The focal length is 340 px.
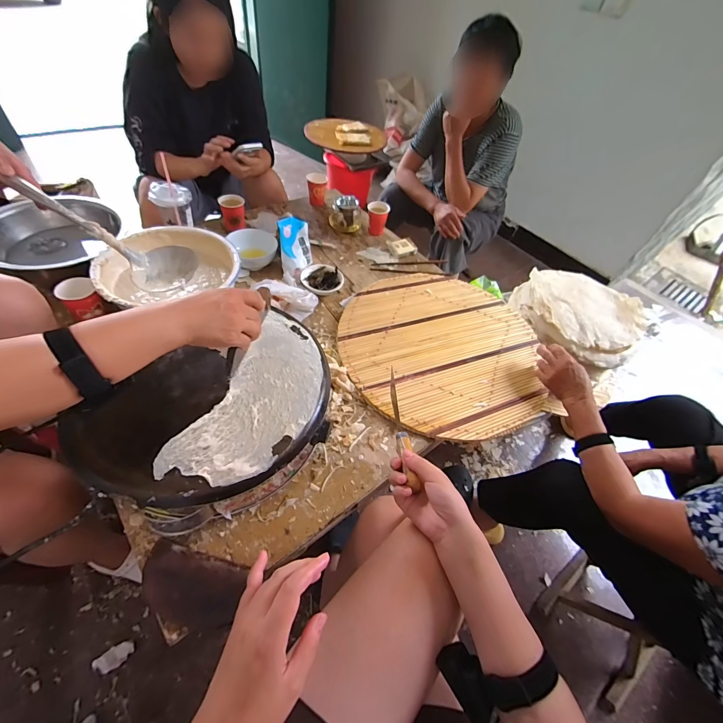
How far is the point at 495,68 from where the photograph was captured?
42.13 inches

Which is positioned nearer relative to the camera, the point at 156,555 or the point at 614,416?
the point at 156,555

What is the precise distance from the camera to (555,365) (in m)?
0.740

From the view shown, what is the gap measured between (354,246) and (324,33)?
1991mm

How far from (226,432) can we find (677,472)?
3.225ft

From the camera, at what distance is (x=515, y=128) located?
3.807 feet

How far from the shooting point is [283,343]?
1.970 feet

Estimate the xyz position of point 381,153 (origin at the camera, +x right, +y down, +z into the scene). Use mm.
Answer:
(119, -1257, 2046)

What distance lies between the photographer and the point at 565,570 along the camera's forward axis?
1013 mm

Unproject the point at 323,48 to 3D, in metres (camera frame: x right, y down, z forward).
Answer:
(-0.245, -2.024, 2.190)

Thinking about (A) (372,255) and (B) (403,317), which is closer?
(B) (403,317)

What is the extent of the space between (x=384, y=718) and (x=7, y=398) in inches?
18.80

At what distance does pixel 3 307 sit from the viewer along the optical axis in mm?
578

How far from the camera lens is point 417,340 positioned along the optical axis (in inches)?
32.84

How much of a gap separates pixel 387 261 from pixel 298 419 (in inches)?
27.78

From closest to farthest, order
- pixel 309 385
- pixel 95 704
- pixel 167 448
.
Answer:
1. pixel 167 448
2. pixel 309 385
3. pixel 95 704

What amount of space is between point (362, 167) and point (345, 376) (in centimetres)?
183.0

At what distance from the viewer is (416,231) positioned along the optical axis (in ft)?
5.445

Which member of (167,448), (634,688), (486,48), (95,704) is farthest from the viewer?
(486,48)

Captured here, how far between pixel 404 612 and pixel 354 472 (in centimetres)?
27.6

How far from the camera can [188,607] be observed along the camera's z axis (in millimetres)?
475

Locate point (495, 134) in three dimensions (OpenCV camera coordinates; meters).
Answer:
(0.468, -0.797, 1.188)

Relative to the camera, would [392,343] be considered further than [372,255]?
No
